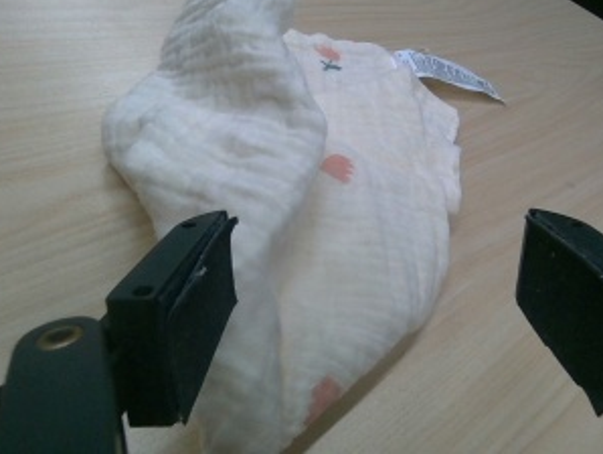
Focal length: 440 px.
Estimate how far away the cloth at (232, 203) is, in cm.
16.8
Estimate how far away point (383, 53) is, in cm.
29.1
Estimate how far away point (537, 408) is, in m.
0.156
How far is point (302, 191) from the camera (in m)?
0.128
